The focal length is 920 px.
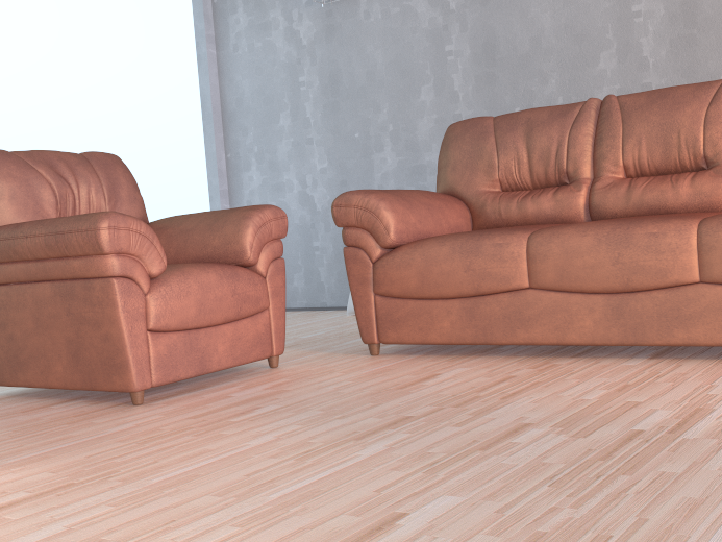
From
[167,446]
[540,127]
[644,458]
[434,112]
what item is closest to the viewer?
[644,458]

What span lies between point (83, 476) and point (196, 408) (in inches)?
29.9

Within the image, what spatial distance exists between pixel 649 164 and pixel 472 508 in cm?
238

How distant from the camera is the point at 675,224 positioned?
9.70 ft

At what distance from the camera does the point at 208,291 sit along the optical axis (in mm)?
3145

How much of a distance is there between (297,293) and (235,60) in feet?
5.29

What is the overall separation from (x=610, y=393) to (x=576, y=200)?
52.6 inches

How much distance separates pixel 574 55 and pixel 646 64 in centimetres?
37

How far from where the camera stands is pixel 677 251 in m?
2.93

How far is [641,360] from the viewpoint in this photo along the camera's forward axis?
3.06 metres

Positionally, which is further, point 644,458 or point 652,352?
point 652,352

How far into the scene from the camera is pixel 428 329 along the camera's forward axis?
346 centimetres

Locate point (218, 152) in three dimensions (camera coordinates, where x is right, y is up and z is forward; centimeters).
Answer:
(-97, 80, 619)

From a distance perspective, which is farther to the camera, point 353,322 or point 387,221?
point 353,322

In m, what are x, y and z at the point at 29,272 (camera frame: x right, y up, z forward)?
(-1.10, -0.01, 3.01)

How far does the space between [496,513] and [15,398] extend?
7.27ft

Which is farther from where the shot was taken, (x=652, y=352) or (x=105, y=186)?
(x=105, y=186)

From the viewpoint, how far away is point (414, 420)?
7.85 feet

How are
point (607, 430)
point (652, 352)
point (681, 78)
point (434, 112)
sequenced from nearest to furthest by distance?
point (607, 430), point (652, 352), point (681, 78), point (434, 112)

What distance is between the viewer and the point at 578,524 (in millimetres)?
1513

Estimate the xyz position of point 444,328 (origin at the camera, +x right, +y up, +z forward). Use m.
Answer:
(0.30, -0.21, 3.42)

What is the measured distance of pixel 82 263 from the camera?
2865mm

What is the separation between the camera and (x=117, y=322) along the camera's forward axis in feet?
9.35
